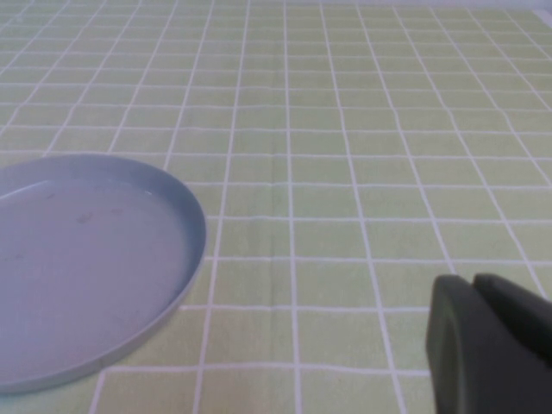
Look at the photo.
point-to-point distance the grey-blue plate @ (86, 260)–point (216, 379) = 12.4 cm
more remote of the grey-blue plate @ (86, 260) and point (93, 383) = The grey-blue plate @ (86, 260)
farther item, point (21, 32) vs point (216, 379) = Point (21, 32)
